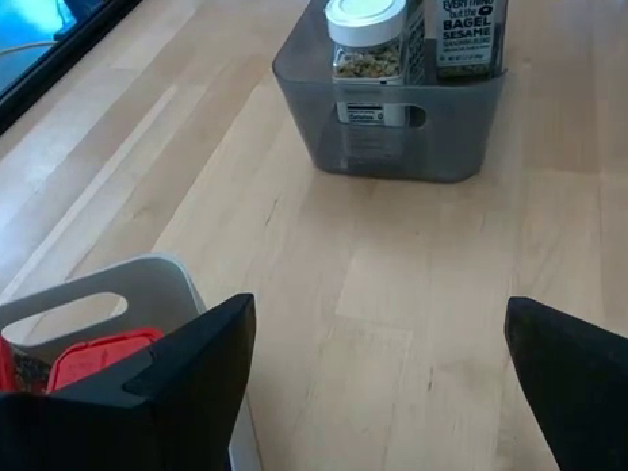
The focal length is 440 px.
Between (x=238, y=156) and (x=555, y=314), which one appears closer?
(x=555, y=314)

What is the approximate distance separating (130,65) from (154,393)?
49.1 centimetres

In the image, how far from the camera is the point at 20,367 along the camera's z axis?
0.183 meters

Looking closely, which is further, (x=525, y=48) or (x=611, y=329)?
(x=525, y=48)

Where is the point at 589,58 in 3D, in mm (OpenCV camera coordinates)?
(222, -143, 344)

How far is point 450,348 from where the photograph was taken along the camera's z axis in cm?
22.7

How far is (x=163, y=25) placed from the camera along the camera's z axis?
0.522 m

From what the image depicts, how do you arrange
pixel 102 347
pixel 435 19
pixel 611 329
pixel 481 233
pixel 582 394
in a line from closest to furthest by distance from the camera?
pixel 582 394
pixel 102 347
pixel 611 329
pixel 481 233
pixel 435 19

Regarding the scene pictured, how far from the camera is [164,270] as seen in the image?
0.191 meters

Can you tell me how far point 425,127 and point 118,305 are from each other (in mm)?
221

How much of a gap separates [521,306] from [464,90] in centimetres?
16.1

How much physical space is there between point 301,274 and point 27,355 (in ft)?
0.473

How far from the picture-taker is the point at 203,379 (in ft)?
0.247

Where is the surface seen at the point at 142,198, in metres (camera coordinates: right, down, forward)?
(-0.132, -0.029, 0.342)

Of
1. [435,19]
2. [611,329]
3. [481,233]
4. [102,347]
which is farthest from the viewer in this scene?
[435,19]

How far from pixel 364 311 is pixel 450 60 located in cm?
21.7

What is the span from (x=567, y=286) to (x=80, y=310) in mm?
297

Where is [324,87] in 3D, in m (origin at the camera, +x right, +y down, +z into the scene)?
(0.006, -0.085, 0.253)

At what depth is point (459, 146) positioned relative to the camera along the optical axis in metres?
0.259

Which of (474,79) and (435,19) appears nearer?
(435,19)

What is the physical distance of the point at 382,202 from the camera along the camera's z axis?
0.295 meters

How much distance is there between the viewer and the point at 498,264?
250mm

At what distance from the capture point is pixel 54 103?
0.454 m
